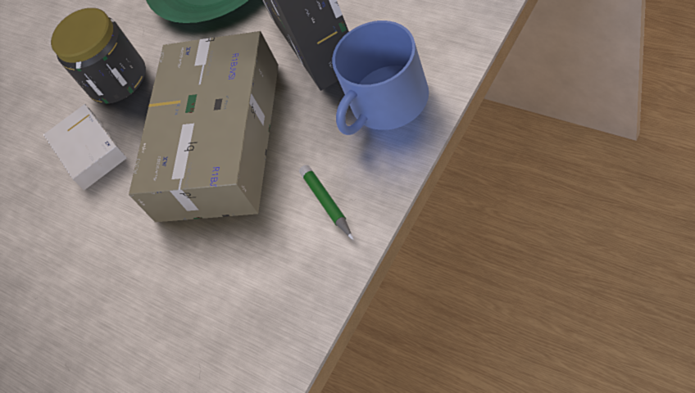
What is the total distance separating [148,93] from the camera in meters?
1.064

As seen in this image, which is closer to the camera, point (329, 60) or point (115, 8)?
point (329, 60)

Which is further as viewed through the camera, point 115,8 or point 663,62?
point 663,62

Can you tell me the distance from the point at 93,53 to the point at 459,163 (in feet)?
3.376

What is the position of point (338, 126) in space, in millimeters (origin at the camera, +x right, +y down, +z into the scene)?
(-9, -75, 890)

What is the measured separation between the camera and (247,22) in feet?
3.550

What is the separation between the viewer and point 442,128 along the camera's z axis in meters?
0.913

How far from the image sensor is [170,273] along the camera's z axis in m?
0.912

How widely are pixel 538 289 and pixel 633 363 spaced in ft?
0.747

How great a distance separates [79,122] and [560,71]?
3.381 feet

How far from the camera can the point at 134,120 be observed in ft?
3.433

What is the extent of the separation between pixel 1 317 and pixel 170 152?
0.897ft

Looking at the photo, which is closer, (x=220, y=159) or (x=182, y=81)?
(x=220, y=159)

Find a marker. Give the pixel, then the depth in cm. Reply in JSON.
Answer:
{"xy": [324, 199], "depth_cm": 89.0}

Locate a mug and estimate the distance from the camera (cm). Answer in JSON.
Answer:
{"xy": [376, 64], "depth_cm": 96.9}

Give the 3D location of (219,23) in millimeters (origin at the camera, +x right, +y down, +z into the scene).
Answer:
(-169, -229, 1096)

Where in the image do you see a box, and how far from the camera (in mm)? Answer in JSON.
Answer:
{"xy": [84, 146], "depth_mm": 1007}

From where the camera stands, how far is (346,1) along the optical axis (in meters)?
1.053

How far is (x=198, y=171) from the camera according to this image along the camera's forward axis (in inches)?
35.05

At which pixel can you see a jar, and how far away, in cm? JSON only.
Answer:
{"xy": [97, 55], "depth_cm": 100.3}

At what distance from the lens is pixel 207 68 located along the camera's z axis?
966 millimetres
